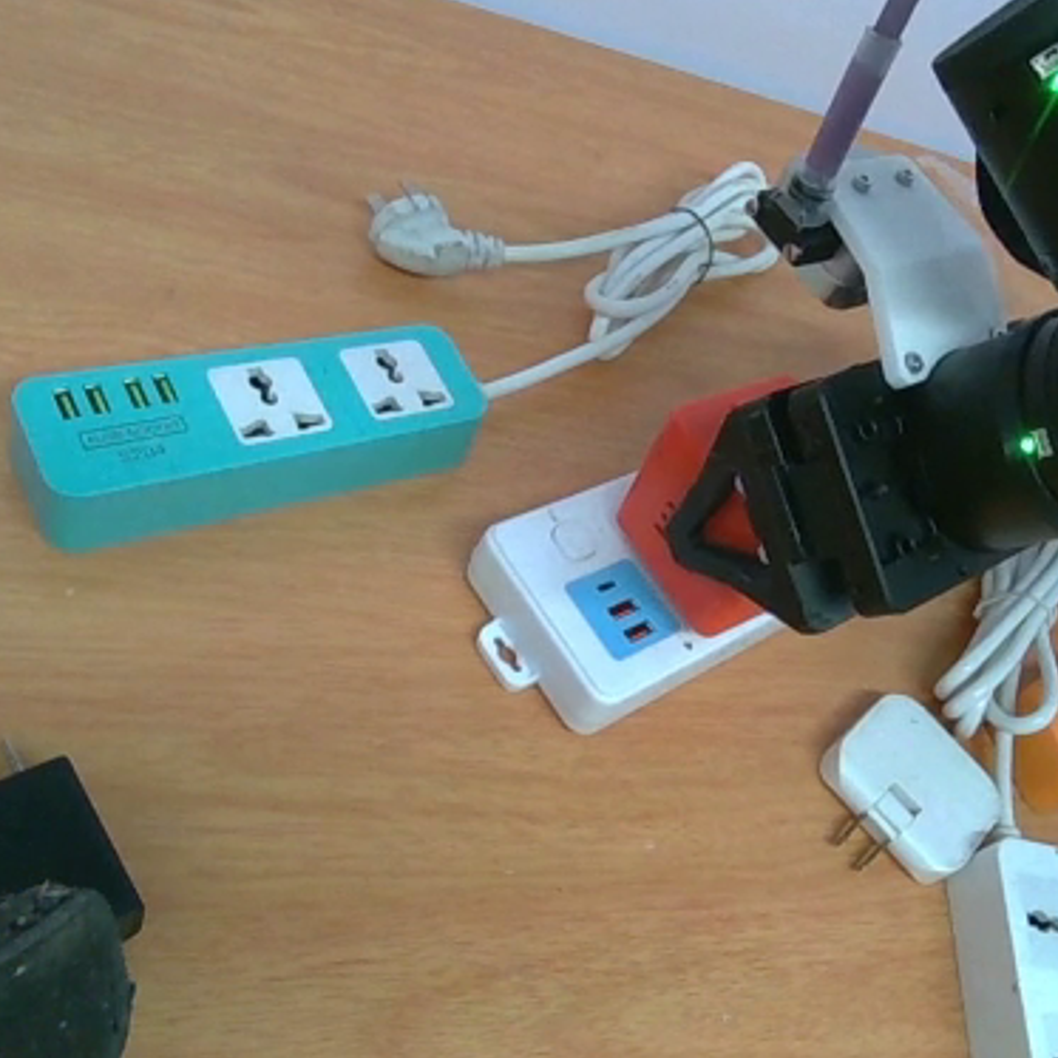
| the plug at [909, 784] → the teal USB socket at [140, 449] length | 298 mm |
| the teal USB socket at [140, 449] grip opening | 57 mm |
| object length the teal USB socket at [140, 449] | 160 mm |
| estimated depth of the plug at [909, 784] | 424 mm |
